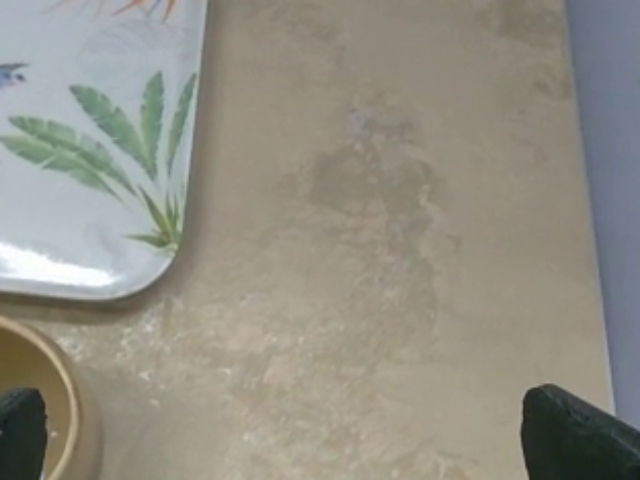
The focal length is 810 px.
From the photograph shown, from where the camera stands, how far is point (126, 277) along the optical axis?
0.42 meters

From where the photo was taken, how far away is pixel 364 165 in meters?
0.50

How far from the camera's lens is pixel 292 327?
44.0 centimetres

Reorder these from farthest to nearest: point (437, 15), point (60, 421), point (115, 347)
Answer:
point (437, 15)
point (115, 347)
point (60, 421)

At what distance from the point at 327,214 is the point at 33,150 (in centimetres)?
16.8

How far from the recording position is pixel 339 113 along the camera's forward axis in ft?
1.67

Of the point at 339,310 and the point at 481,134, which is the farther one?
the point at 481,134

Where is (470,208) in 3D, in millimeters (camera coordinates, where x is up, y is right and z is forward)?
(19, 92, 504)

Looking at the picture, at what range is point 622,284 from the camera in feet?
1.71

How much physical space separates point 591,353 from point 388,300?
0.13 meters

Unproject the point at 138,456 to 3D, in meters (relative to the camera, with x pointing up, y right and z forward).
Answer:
(-0.108, -0.090, 0.390)

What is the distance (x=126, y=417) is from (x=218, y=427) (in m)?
0.05

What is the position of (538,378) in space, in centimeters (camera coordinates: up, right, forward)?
(-8.0, 12.6, 46.6)

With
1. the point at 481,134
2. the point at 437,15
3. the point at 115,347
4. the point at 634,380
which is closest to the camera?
the point at 115,347

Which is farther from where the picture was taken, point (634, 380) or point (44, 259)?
point (634, 380)

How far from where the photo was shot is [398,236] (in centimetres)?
48.2

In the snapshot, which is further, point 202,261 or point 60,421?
point 202,261

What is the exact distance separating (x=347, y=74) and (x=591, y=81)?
19.2cm

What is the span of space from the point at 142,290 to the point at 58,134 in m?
0.10

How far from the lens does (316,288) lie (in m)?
0.45

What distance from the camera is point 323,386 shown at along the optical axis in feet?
1.41

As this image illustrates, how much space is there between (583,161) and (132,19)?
30.3 cm

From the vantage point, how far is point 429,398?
1.452 ft
